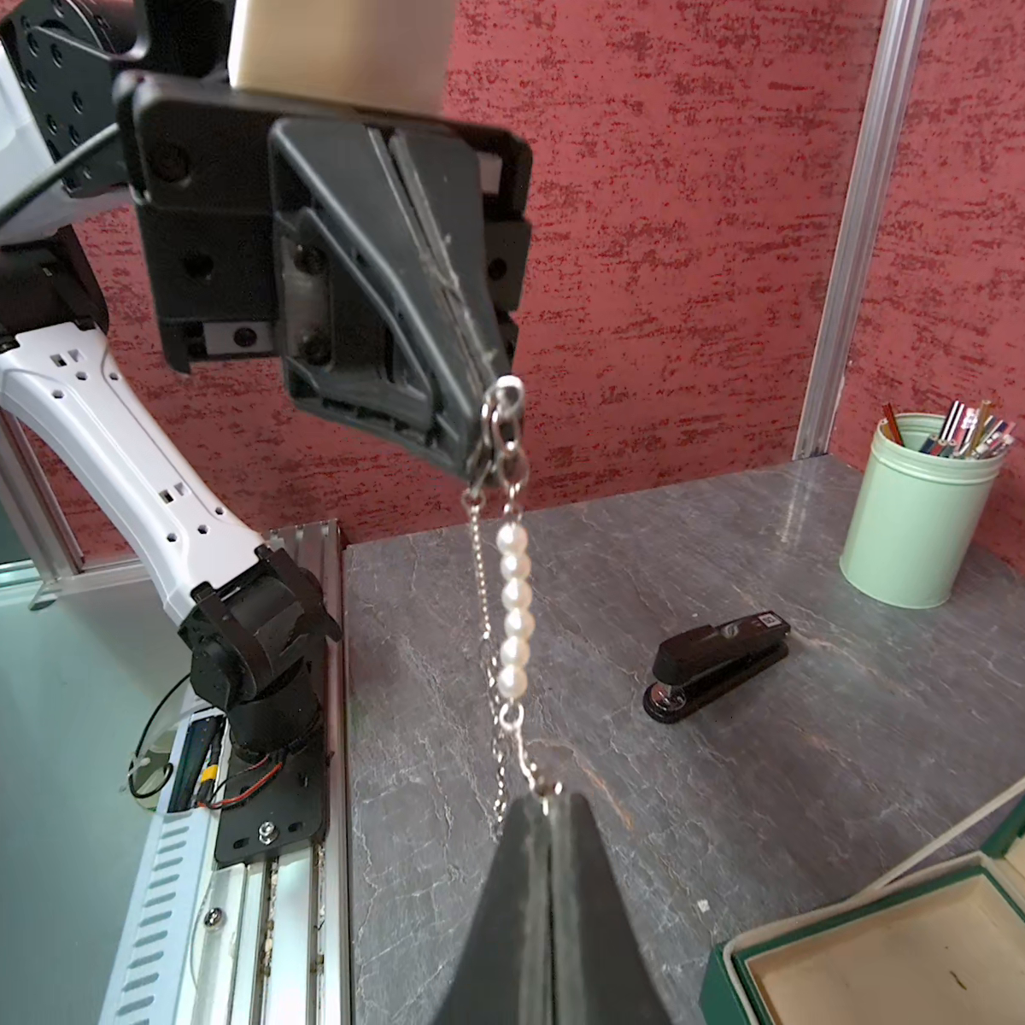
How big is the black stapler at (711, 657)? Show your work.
Physical size ≈ 14.2 cm
Edge pixels: (642, 698), (779, 617)
Size in the image = sqrt((779 - 642)^2 + (698 - 617)^2) = 159 px
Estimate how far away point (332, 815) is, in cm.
41.2
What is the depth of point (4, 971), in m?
0.339
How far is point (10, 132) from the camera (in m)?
0.259
